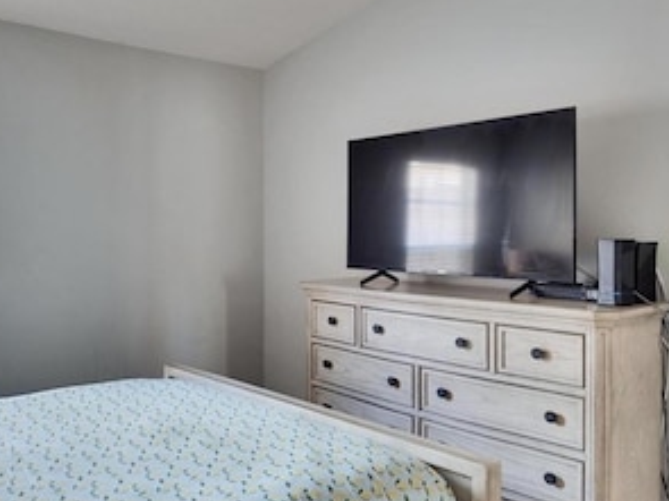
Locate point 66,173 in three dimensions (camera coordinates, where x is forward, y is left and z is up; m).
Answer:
(3.35, 1.48, 0.43)

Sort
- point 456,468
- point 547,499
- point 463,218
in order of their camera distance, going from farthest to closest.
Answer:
point 463,218 > point 547,499 > point 456,468

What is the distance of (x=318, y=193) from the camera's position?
404 cm

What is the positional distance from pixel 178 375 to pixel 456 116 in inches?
73.6

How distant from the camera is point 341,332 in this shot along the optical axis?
3.11m

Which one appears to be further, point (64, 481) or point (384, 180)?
point (384, 180)

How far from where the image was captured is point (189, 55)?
391 centimetres

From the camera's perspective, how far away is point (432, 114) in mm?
3465

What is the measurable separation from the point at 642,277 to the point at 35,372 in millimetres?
2830

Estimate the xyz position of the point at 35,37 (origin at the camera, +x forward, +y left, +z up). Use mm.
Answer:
(3200, 1606, 1146)

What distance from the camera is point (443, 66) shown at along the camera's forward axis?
3.42 meters

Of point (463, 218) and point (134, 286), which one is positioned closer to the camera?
point (463, 218)

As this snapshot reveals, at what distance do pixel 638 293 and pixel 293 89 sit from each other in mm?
2424

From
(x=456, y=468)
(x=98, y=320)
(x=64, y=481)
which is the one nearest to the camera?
(x=64, y=481)

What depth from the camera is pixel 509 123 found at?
2780mm

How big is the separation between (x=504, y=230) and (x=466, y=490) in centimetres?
122

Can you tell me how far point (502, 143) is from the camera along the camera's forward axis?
2801 mm

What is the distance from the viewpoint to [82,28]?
331 centimetres

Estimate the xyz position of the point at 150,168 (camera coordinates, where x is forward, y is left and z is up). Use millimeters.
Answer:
(3743, 1119, 494)

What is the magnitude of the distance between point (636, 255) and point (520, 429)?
0.75m

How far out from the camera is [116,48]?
3565mm

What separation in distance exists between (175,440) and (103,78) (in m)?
2.39

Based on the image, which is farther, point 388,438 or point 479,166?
point 479,166
